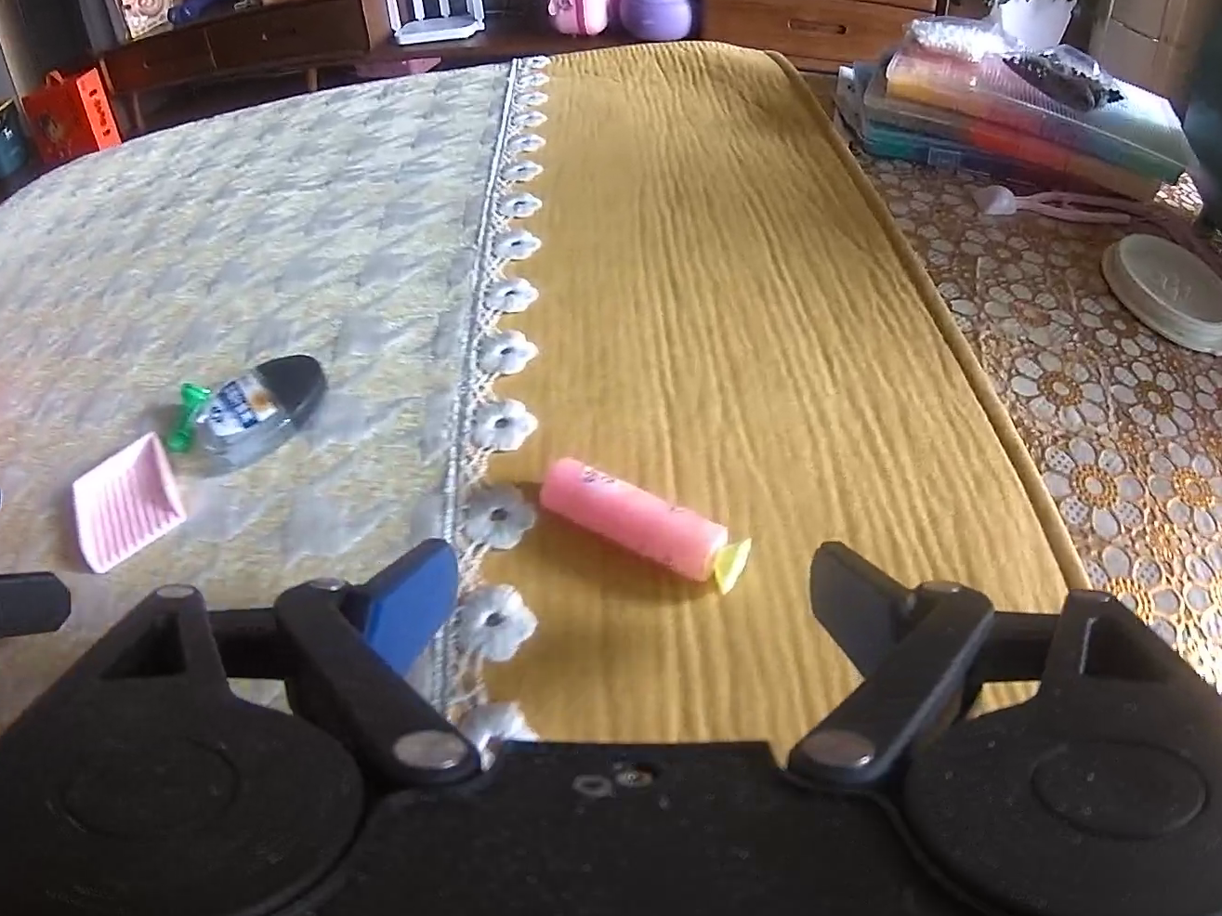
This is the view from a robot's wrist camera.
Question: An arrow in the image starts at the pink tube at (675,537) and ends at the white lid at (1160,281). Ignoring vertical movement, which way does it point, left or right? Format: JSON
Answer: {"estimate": "right"}

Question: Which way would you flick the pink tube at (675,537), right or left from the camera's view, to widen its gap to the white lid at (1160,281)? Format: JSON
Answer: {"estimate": "left"}

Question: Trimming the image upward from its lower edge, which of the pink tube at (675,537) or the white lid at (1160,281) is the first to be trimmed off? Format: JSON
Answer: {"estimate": "the pink tube"}

